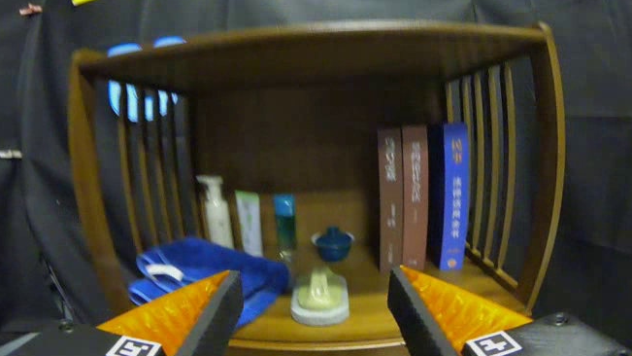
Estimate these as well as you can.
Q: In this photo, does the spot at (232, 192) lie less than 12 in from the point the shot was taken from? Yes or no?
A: No.
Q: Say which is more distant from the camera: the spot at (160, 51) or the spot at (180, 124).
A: The spot at (180, 124).
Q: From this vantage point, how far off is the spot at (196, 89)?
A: About 21.2 in.
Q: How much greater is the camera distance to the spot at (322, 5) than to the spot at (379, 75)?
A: About 18.1 in.
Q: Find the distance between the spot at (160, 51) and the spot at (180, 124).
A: About 13.5 in.
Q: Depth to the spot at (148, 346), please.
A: About 2.7 in.
